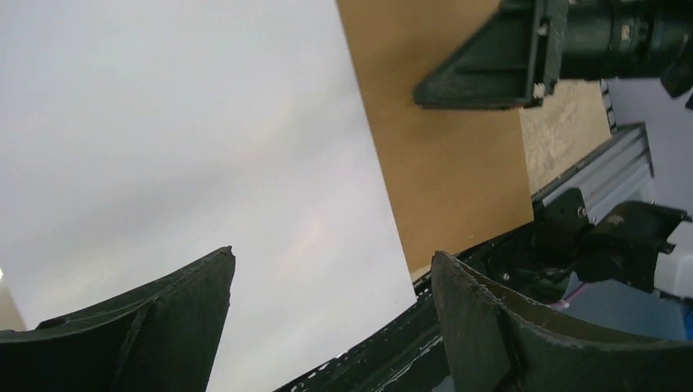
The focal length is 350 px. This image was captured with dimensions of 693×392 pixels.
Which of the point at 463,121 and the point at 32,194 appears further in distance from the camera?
the point at 463,121

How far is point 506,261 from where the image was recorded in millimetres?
442

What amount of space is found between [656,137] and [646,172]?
0.196 feet

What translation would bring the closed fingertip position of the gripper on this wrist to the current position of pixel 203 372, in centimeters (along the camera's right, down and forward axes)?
(-4.1, 3.4, -3.2)

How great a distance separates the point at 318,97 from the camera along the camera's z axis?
32.8 centimetres

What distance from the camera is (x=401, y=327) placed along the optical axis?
38.4 centimetres

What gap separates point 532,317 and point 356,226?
10.77 inches

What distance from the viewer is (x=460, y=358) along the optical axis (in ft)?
0.359

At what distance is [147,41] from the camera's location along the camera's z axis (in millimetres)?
266

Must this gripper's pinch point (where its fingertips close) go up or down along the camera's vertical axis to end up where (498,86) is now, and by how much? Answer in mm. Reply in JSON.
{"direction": "up", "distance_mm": 102}

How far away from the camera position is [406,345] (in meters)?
0.388

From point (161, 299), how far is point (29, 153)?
23.5 cm

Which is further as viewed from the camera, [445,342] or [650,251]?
[650,251]

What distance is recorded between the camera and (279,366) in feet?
1.060

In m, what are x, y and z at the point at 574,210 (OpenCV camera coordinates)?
(0.317, 0.016, 0.496)

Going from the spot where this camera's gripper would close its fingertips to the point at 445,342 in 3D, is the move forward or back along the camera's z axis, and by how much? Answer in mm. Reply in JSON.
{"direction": "back", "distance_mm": 22}

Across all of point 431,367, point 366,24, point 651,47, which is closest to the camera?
point 651,47

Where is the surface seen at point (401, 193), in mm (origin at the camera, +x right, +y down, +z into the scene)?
(53, -6, 373)

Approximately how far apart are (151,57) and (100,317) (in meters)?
0.255

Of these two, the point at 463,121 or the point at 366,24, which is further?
the point at 463,121

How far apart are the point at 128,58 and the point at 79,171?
0.298 ft

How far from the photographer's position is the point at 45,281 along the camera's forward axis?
0.804 ft

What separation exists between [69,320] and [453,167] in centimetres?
37.7

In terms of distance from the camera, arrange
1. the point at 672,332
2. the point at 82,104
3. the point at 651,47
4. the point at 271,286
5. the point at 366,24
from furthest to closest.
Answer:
the point at 672,332 > the point at 366,24 > the point at 271,286 > the point at 82,104 > the point at 651,47

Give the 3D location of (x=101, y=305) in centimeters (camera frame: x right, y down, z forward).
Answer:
(-6.2, 2.6, 8.7)

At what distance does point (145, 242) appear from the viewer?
0.271 meters

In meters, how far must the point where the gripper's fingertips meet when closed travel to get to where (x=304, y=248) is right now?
0.185
